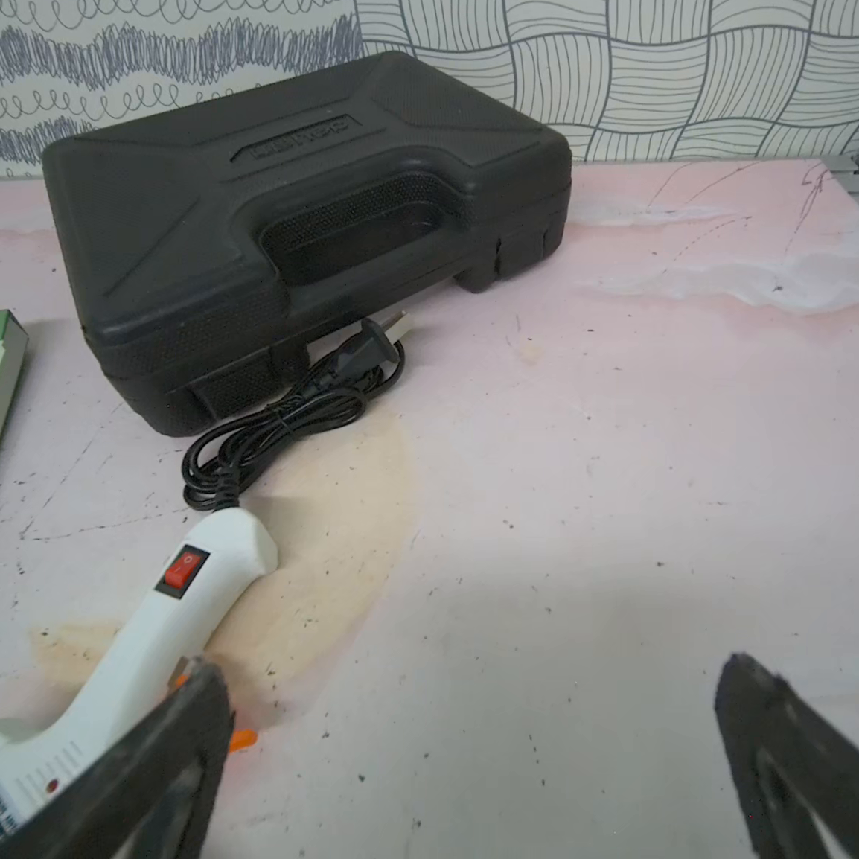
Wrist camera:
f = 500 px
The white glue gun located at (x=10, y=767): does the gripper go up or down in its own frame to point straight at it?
down
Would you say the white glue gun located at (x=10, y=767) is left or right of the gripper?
left
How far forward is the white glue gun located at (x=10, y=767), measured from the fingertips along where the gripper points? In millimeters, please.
about 13 millimeters
